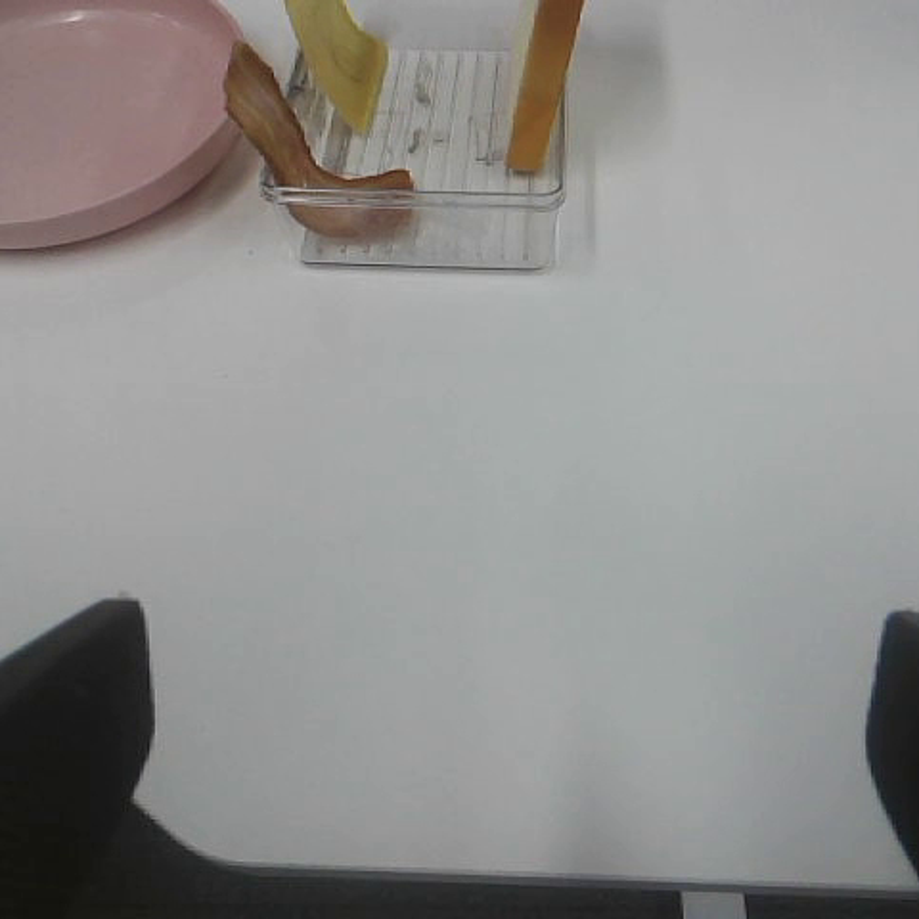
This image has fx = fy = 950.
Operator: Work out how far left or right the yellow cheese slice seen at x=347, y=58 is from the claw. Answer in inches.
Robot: Left by 3.1 in.
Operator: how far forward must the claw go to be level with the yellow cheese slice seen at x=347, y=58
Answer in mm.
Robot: 434 mm.
